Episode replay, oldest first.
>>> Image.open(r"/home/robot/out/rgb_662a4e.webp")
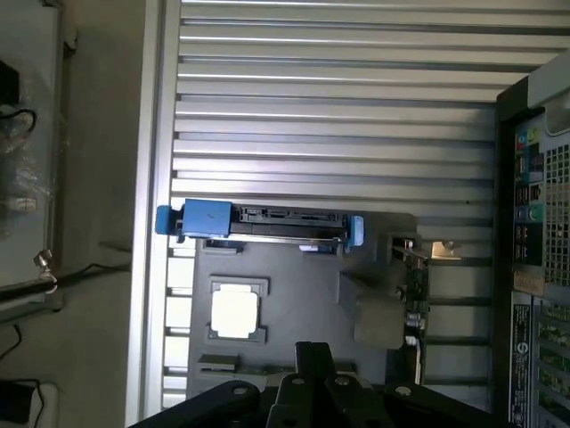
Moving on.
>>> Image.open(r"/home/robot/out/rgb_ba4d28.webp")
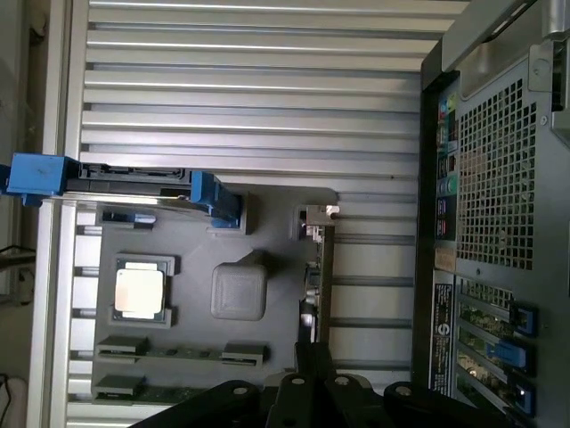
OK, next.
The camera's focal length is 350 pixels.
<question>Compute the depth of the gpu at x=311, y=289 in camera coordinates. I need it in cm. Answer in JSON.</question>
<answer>{"answer_cm": 25.4}</answer>
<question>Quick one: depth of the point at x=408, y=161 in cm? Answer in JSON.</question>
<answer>{"answer_cm": 33.6}</answer>
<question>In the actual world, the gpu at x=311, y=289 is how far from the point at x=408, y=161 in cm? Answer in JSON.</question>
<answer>{"answer_cm": 16.7}</answer>
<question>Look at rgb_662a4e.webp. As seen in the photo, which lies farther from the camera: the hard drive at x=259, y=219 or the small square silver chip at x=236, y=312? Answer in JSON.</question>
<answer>{"answer": "small square silver chip"}</answer>
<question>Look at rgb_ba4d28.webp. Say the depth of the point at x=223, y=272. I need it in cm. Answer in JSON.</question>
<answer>{"answer_cm": 18.7}</answer>
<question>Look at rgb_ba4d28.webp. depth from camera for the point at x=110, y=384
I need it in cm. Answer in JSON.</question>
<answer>{"answer_cm": 30.4}</answer>
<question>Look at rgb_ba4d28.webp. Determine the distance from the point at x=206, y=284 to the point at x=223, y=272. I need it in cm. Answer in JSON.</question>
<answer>{"answer_cm": 14.8}</answer>
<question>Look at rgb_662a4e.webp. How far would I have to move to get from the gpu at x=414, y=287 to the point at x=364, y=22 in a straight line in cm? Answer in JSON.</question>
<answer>{"answer_cm": 27.2}</answer>
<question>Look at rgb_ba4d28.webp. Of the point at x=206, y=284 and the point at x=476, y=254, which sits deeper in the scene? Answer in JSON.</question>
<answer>{"answer": "point at x=206, y=284"}</answer>
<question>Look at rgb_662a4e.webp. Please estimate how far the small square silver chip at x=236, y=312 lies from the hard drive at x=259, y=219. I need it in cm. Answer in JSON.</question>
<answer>{"answer_cm": 16.0}</answer>
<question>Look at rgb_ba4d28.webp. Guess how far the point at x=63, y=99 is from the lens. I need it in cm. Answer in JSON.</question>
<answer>{"answer_cm": 34.2}</answer>
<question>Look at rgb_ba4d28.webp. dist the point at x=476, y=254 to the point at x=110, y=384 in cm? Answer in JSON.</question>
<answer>{"answer_cm": 31.7}</answer>
